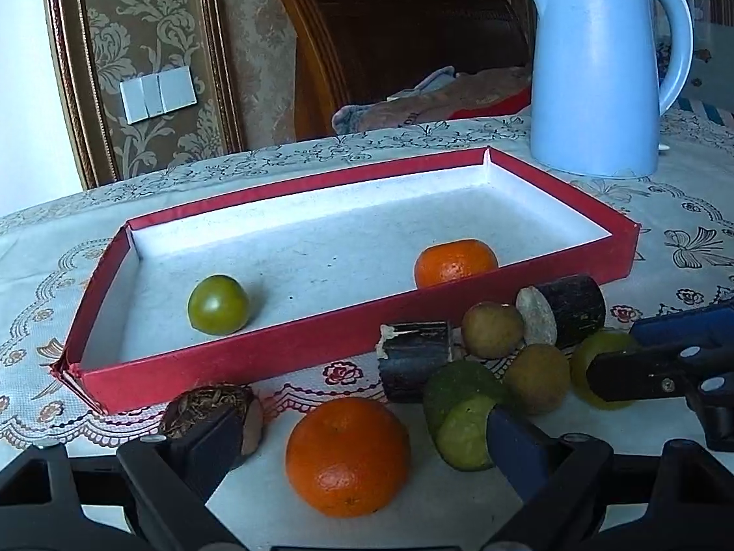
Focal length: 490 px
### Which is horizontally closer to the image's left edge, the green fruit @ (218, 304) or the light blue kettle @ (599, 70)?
the green fruit

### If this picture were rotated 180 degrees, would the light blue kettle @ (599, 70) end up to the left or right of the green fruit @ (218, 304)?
left

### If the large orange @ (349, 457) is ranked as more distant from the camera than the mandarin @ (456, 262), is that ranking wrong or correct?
wrong

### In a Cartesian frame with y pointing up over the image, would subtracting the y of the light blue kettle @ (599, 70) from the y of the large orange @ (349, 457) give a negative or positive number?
negative

